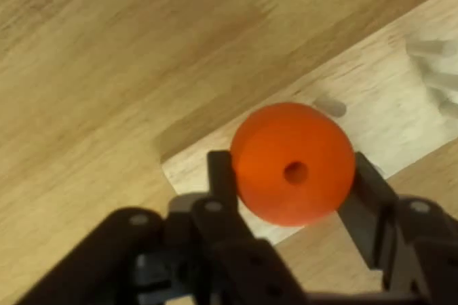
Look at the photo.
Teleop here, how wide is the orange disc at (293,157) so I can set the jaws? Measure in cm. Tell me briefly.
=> Something like 3.6 cm.
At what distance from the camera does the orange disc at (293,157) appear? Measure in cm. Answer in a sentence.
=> That's 14.7 cm.
